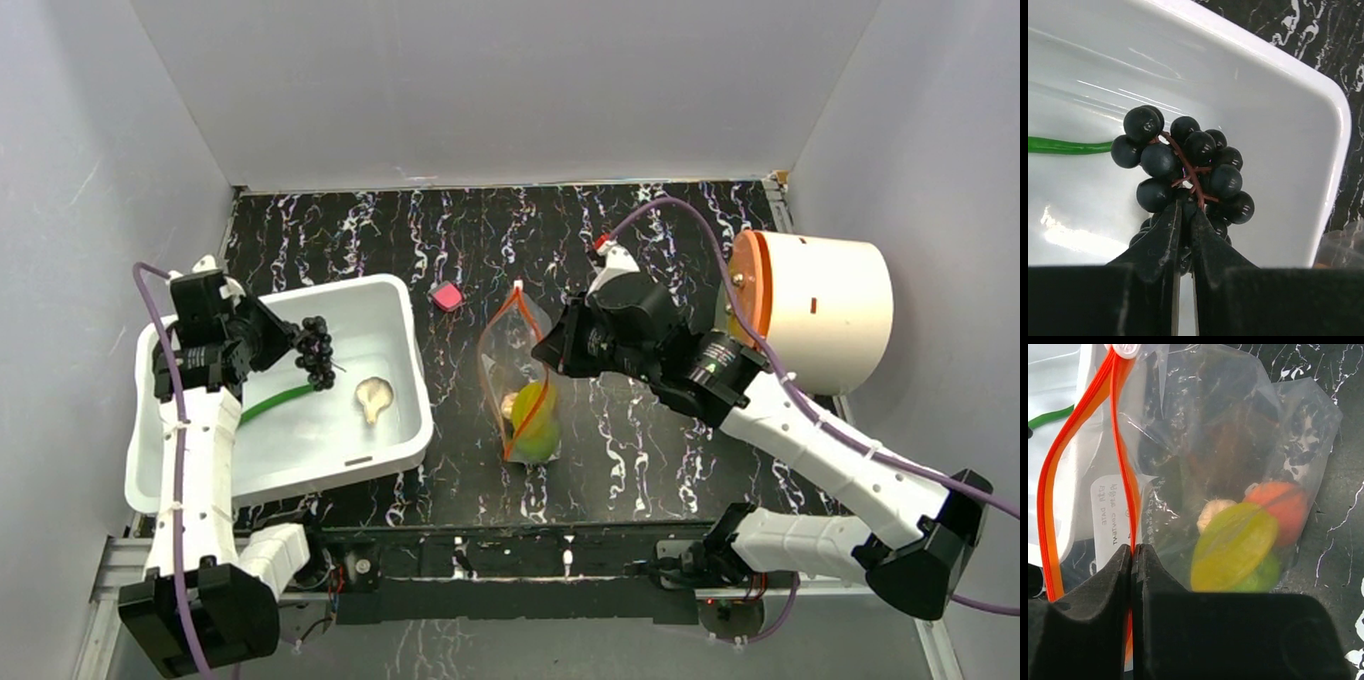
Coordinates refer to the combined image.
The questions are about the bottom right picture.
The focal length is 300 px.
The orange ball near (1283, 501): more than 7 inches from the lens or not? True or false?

true

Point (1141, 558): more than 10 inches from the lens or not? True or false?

false

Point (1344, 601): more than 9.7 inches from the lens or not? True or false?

true

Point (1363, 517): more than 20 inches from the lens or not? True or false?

false

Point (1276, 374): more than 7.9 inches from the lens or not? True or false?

true

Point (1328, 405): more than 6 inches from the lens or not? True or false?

true

